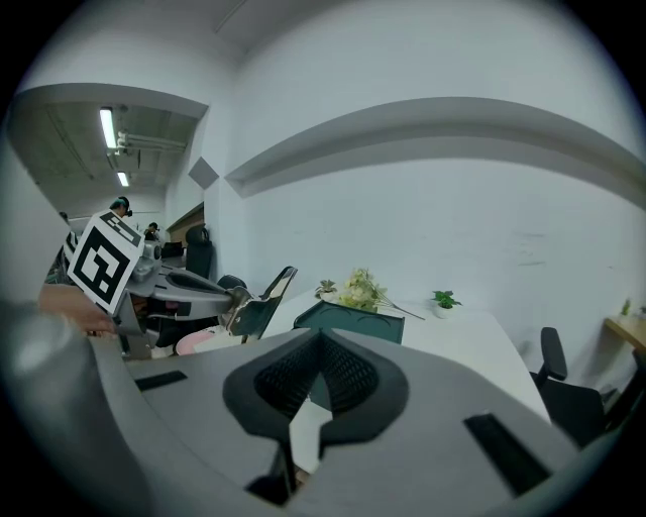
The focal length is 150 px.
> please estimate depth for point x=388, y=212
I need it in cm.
56.0
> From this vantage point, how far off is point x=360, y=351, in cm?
6.8
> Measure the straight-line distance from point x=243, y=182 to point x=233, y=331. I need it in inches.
48.2
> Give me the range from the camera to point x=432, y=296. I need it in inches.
20.0
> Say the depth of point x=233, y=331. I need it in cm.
16.2
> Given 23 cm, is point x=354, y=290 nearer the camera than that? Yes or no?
No.
